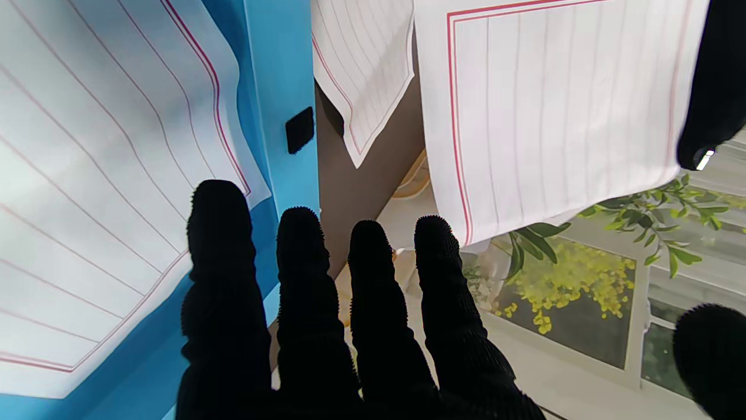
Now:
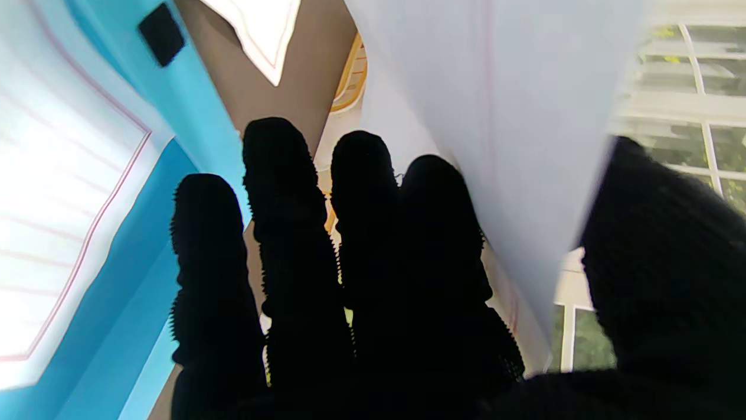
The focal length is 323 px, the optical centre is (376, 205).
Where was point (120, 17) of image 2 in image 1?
[276, 114]
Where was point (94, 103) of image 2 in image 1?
[221, 162]
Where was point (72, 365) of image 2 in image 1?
[98, 389]
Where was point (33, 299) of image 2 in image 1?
[103, 317]
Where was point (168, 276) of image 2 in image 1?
hidden
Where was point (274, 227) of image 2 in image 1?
moved
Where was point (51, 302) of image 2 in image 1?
[114, 323]
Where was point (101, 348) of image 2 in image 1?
[127, 378]
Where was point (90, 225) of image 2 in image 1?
[173, 261]
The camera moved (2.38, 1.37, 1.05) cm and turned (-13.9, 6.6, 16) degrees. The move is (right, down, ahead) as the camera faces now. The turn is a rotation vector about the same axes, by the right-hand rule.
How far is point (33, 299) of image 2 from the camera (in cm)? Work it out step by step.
Match in image 1: (103, 317)
Lens distortion: too large to triangulate
Estimated depth ≈ 16.6 cm
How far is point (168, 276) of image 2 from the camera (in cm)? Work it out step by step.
Match in image 1: hidden, so can't triangulate
Estimated depth ≈ 24.2 cm
